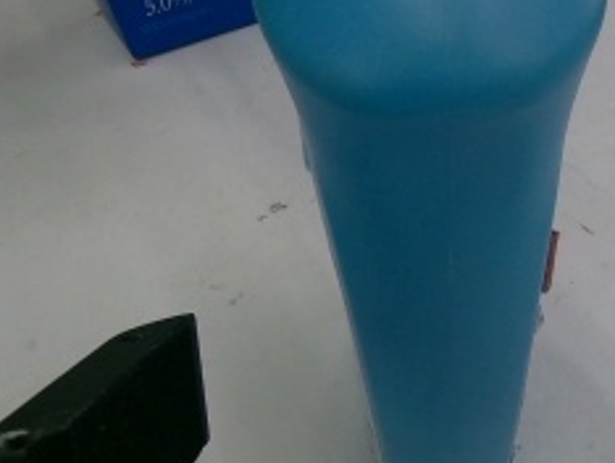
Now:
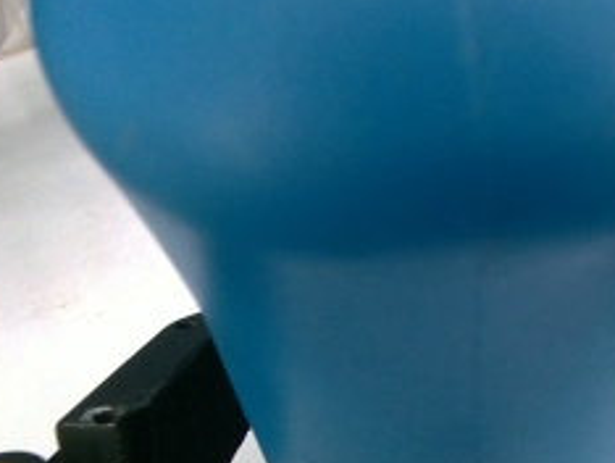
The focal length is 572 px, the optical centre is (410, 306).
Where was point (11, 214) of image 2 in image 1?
[45, 127]
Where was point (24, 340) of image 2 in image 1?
[75, 236]
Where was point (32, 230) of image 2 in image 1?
[67, 142]
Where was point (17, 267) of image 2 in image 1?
[57, 174]
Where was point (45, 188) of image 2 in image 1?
[73, 103]
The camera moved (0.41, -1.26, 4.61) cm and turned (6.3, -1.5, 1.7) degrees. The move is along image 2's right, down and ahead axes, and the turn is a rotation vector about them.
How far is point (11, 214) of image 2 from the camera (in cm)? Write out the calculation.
Same point in image 1: (45, 127)
Lens distortion: small
Without the rotation = (45, 127) rotated by (-6.3, 1.5, -1.7) degrees = (71, 206)
Parallax in x = 71 - 11 = 60 px
Pixels from centre = 71 - 410 = -339 px
Depth = (focal length × move right - pixels from centre × move ahead) / parallax = (572 × 0.41 - (-339) × 4.61) / 60 = (234.52 - (-1562.79)) / 60 = 1797.31 / 60 = 30.0 cm
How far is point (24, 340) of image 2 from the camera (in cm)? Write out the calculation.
Same point in image 1: (75, 236)
Lens distortion: small
Without the rotation = (75, 236) rotated by (-6.3, 1.5, -1.7) degrees = (96, 309)
Parallax in x = 96 - 24 = 72 px
Pixels from centre = 96 - 410 = -314 px
Depth = (focal length × move right - pixels from centre × move ahead) / parallax = (572 × 0.41 - (-314) × 4.61) / 72 = (234.52 - (-1447.54)) / 72 = 1682.06 / 72 = 23.4 cm
